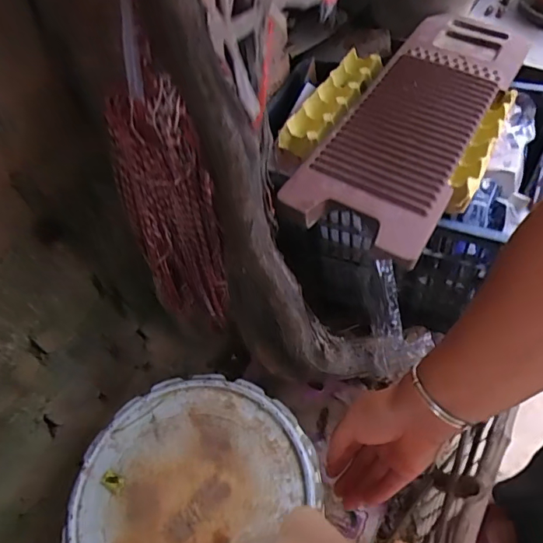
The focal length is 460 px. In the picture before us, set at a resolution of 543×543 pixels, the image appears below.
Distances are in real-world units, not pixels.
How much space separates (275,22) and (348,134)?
0.306 m

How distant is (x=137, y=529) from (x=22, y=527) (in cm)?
29.9

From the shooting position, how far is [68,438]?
28.88 inches

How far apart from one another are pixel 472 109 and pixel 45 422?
78.4 centimetres

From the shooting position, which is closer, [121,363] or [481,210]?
[481,210]

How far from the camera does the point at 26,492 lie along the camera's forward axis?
2.246 feet

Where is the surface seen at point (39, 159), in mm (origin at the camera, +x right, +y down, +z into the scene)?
(-305, -148, 601)

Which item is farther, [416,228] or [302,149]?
[302,149]

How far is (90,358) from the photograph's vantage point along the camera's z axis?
2.383 ft

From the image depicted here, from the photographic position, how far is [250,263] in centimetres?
52.0

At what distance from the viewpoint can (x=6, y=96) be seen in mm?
535

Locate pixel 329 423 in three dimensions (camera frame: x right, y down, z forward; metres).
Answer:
(0.121, 0.316, 0.951)

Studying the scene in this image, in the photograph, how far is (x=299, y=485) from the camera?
1.835 feet

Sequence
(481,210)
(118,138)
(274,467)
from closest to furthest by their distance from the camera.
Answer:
(118,138)
(274,467)
(481,210)

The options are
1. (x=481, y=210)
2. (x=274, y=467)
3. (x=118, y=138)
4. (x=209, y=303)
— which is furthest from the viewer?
(x=209, y=303)

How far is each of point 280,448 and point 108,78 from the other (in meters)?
0.512

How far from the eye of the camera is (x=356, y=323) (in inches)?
42.63

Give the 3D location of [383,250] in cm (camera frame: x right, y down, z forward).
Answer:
(13.2, -2.4, 53.8)

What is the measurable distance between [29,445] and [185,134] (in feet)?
1.674

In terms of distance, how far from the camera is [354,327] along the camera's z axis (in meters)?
1.094

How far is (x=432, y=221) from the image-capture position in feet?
1.842

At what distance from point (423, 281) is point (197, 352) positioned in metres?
0.490

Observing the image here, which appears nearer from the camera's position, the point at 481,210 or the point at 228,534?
the point at 228,534
